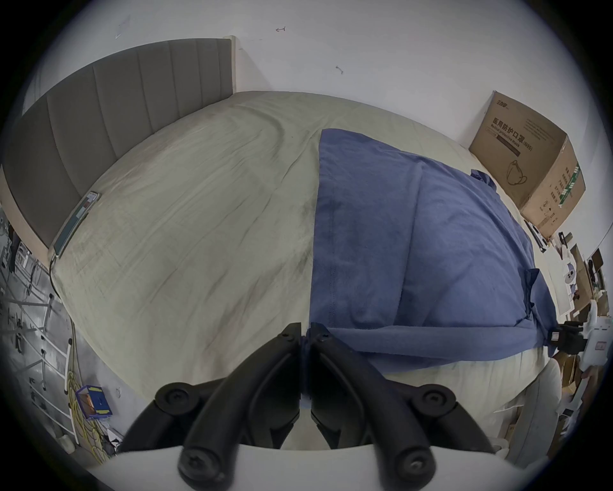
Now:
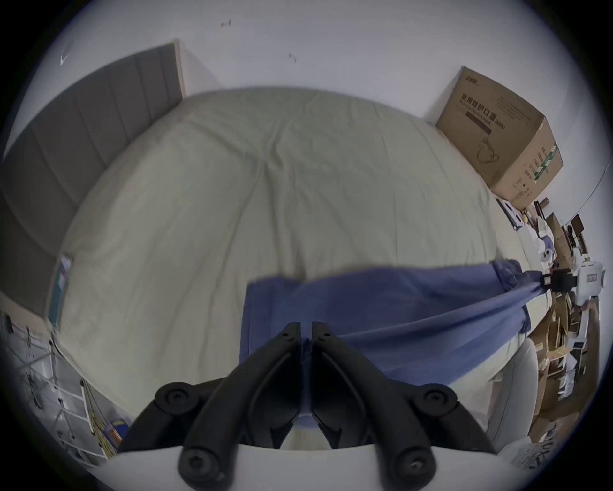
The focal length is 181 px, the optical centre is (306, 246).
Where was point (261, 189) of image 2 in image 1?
[311, 156]
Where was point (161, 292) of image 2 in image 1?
[190, 218]
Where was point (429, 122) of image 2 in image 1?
[463, 146]
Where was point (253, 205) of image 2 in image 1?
[303, 165]
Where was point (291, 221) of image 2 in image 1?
[339, 182]
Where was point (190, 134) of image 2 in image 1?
[242, 114]
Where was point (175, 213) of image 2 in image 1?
[223, 161]
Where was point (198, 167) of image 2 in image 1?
[250, 135]
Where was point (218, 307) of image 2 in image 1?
[252, 237]
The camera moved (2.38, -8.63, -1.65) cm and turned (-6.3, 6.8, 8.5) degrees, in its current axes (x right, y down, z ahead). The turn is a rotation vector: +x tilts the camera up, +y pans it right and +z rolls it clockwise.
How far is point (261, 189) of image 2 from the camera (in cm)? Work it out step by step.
In image 1: (311, 156)
Lens distortion: too large to triangulate
Depth by eye: about 27.7 cm
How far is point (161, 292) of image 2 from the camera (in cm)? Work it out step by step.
In image 1: (190, 218)
Lens distortion: too large to triangulate
Depth by eye: about 17.6 cm
